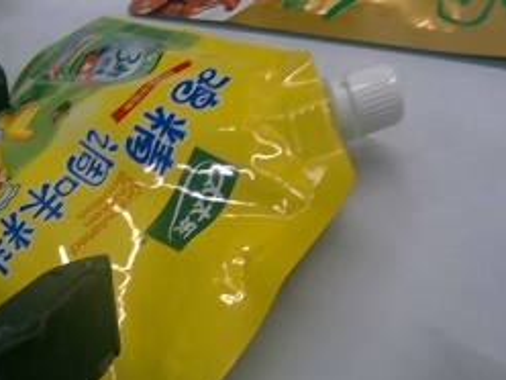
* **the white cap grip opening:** 2.1 centimetres
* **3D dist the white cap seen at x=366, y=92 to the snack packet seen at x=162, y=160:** 7.0 centimetres
